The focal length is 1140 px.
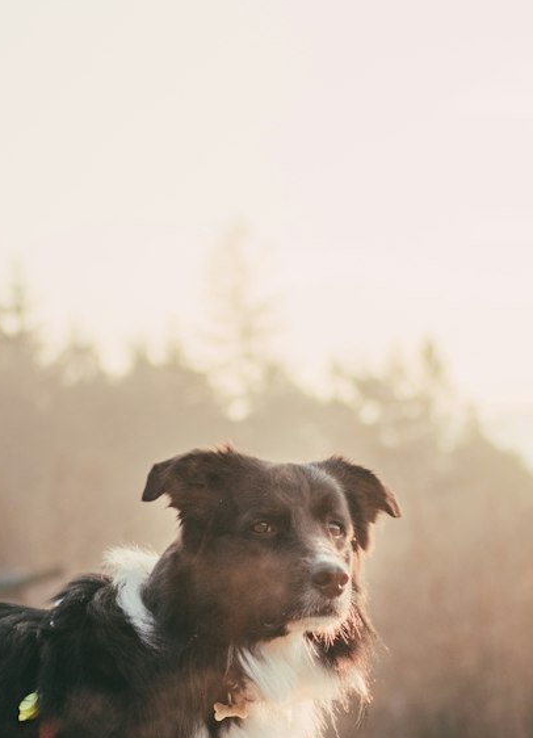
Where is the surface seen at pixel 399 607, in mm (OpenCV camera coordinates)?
(2832, 5049, 23842)

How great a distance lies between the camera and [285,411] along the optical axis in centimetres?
3607

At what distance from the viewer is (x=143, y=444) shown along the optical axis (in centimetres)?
3712

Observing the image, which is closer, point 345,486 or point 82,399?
point 345,486

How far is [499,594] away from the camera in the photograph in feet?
75.6

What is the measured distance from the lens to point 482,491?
3495cm

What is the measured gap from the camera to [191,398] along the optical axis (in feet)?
123

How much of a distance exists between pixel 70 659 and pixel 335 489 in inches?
42.5

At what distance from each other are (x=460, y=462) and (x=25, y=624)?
34581mm

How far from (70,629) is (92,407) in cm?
3548

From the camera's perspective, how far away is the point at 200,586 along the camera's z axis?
133 inches

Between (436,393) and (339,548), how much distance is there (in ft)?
116

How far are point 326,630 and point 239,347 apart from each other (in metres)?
34.7

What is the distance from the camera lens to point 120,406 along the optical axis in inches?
1494

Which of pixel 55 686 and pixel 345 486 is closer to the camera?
pixel 55 686

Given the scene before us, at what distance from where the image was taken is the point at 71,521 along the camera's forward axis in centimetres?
3195

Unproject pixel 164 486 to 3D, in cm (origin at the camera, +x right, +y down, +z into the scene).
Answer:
(-32, 37, 354)

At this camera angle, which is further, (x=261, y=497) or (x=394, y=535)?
(x=394, y=535)

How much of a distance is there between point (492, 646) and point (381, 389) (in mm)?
15203

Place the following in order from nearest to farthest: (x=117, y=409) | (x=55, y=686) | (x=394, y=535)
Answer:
(x=55, y=686) → (x=394, y=535) → (x=117, y=409)

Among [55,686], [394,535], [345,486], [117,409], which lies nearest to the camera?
[55,686]

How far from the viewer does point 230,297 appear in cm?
3842

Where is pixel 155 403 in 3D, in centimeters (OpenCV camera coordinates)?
(-367, 119, 3770)
